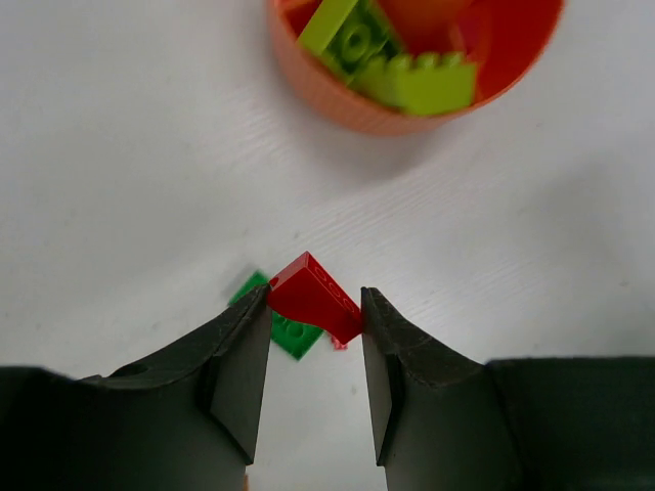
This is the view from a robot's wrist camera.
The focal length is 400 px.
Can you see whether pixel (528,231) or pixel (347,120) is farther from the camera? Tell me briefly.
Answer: That's pixel (528,231).
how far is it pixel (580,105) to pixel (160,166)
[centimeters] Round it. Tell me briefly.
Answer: 31 cm
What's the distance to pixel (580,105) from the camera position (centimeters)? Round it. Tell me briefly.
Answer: Pixel (580,105) sits about 30 cm away.
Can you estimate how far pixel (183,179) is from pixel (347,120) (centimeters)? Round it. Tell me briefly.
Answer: Close to 12 cm.
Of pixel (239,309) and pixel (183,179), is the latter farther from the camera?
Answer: yes
